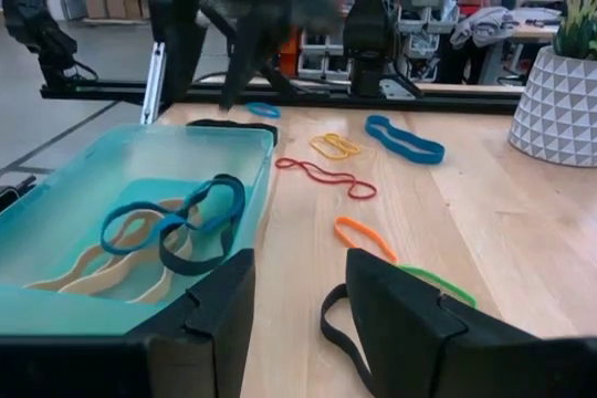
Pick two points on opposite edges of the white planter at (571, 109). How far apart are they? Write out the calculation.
Actual size ≈ 12.1 cm
Edge pixels: (558, 162), (584, 60)
Size in pixels = √((584 − 558)² + (162 − 60)²) = 105 px
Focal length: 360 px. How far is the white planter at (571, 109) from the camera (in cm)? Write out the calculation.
Distance = focal length × actual size ÷ size in pixels = 360 × 12.1 ÷ 105 = 41.5 cm
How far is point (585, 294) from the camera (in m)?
0.278
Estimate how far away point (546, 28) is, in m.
1.869
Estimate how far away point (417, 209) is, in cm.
37.9
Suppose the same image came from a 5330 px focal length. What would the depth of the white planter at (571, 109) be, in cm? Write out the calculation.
Distance = focal length × actual size ÷ size in pixels = 5330 × 12.1 ÷ 105 = 614.2 cm
